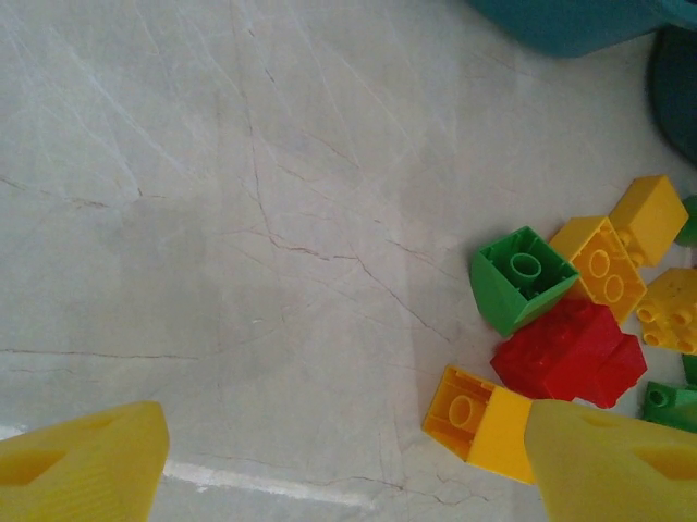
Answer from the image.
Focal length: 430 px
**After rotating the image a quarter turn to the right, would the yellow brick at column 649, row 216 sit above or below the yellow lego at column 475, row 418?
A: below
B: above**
A

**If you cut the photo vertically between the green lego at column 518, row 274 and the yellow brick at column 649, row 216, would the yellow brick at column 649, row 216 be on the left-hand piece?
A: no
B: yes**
A

